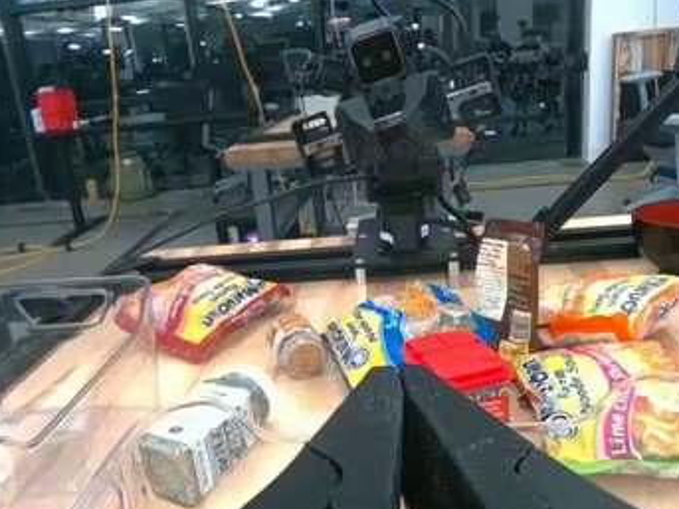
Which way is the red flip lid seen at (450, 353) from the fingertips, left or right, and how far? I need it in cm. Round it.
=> right 5
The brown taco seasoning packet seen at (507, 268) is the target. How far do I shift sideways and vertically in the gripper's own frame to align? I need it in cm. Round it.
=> right 12 / down 12
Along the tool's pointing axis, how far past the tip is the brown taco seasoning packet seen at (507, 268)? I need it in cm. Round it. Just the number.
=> 41
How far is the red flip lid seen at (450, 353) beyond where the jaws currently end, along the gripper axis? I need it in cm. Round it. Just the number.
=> 26
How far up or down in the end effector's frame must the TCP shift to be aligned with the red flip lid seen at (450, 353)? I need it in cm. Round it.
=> down 12
